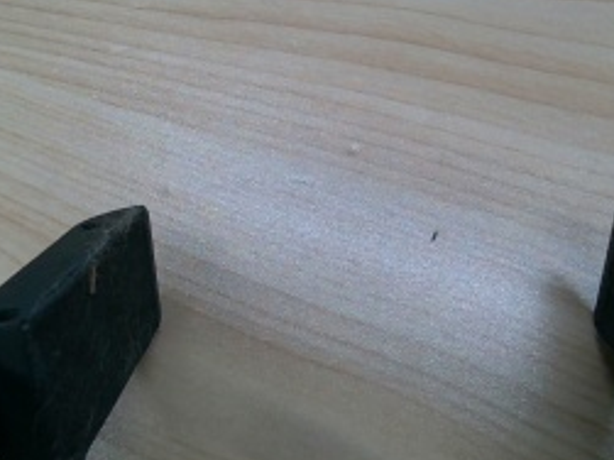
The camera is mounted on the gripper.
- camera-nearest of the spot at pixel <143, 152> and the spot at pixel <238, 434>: The spot at pixel <238, 434>
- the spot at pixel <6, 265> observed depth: 0.107 m
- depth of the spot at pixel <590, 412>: 0.090 m
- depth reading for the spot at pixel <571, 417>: 0.090 m
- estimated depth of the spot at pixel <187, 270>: 0.105 m
